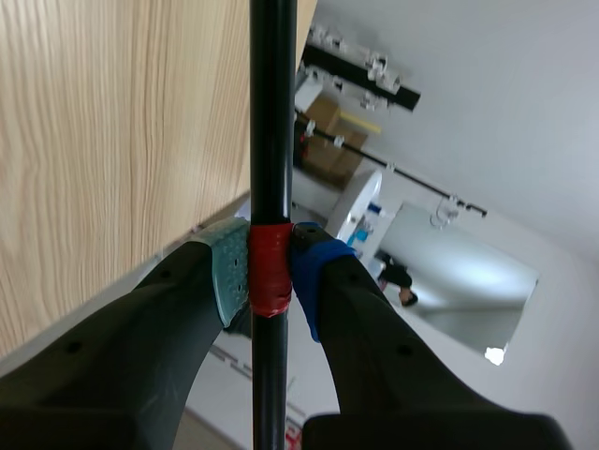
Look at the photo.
Please report the distance between the lens and the point at column 241, row 182. In metres, please.
Answer: approximately 0.447 meters
Which one is farther, camera-wise: the point at column 578, row 52 or the point at column 312, row 42?
Answer: the point at column 312, row 42
Quick check: how far is the point at column 578, row 52 from the point at column 241, row 182? In metres, please.
Answer: approximately 1.338 meters
Report the depth value at the point at column 577, row 37. In metres, please.
Answer: approximately 1.157 meters
Compared with the point at column 199, row 171, is the point at column 68, row 222 farther from the camera? Reply YES or NO.
Answer: NO
Report the depth value at the point at column 47, row 214. In metres, please.
Answer: approximately 0.218 meters
What's the as-the-crow-flies distance from the point at column 577, row 37 to the point at column 68, row 222? In metres, please.
Answer: approximately 1.500 meters
